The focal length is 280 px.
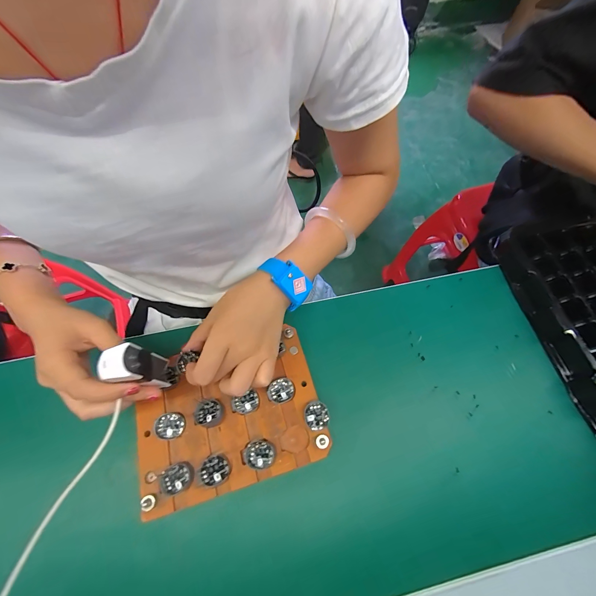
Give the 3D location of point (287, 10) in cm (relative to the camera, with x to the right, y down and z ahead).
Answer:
(-0.6, -14.8, 14.4)

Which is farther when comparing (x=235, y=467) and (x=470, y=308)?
(x=470, y=308)

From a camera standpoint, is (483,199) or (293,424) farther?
(483,199)

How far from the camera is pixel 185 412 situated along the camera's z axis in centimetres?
30.1

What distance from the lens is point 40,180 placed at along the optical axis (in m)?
0.162

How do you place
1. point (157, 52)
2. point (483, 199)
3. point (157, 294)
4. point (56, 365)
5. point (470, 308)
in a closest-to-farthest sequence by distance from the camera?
point (157, 52)
point (56, 365)
point (157, 294)
point (470, 308)
point (483, 199)

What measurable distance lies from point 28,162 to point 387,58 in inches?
8.82

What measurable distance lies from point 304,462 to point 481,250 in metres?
0.611

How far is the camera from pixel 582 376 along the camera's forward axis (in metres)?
0.312

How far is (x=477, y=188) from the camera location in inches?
28.48

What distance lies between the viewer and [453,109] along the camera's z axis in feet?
5.178

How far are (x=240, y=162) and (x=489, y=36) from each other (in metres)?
2.377

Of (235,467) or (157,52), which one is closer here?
(157,52)

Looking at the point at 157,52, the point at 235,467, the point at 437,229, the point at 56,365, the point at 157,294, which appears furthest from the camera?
the point at 437,229

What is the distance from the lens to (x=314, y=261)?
32.3 cm

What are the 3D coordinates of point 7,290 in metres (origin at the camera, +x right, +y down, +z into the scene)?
(-0.280, -0.008, 0.269)

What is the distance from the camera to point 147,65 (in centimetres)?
13.7

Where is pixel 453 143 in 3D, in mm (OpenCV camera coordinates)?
(829, -822, 1490)

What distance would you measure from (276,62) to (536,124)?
0.374 metres

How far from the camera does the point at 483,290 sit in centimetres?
38.2

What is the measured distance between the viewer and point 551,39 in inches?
12.78

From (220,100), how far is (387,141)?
0.634 feet

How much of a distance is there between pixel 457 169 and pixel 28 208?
1.706 meters
